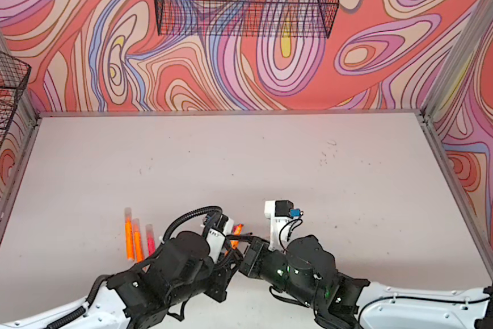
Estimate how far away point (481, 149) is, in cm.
104.5
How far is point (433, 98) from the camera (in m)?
1.238
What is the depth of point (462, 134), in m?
1.140
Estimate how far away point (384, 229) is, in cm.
100.0
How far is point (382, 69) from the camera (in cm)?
117.7
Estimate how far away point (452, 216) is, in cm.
103.0
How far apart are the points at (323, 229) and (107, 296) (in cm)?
59.7
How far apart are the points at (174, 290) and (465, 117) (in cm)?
95.0
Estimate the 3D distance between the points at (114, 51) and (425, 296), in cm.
91.9
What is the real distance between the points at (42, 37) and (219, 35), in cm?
46.2
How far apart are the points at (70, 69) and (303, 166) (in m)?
0.696
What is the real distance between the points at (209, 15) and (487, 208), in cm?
84.3
